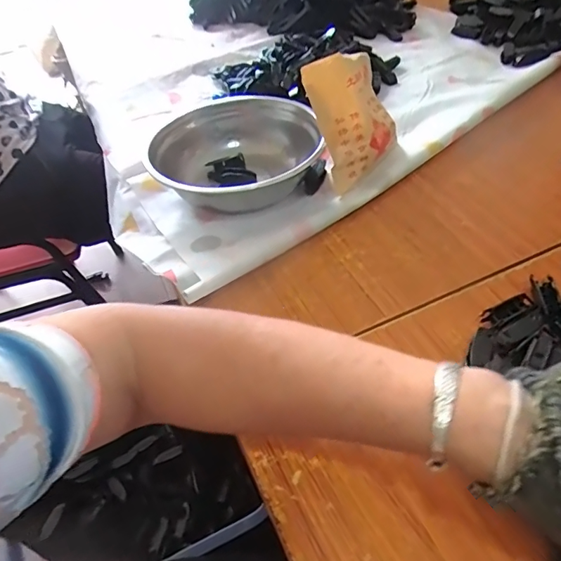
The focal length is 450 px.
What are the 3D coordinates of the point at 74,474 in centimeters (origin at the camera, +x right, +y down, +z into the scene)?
(-32.8, 30.9, 72.2)

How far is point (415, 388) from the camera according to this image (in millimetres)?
238

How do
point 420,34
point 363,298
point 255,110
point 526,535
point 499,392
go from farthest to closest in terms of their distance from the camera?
point 420,34, point 255,110, point 363,298, point 526,535, point 499,392

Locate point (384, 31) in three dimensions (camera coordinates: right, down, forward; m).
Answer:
(0.189, -0.452, 0.823)

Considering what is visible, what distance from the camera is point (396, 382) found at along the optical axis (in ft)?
0.79

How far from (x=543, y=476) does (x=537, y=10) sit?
820 millimetres

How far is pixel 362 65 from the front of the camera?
0.52 metres

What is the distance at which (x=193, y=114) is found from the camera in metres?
0.57

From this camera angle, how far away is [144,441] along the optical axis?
2.502 ft

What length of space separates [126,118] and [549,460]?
0.69 m

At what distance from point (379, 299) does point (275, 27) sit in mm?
655

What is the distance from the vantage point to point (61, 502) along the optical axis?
2.250ft

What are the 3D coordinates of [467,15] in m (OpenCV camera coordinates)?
(0.335, -0.475, 0.815)

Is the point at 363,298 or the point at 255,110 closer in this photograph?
the point at 363,298

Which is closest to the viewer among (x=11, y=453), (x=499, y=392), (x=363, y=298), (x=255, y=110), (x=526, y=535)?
(x=11, y=453)

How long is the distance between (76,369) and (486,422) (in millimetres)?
208

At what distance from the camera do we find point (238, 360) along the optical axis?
262mm

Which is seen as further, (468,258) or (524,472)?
(468,258)

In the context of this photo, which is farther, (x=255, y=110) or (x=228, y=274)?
(x=255, y=110)

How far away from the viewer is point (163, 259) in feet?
1.51

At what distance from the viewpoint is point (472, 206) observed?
0.51m

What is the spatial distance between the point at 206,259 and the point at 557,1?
0.77 metres

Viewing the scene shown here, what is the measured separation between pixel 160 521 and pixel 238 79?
2.220 ft
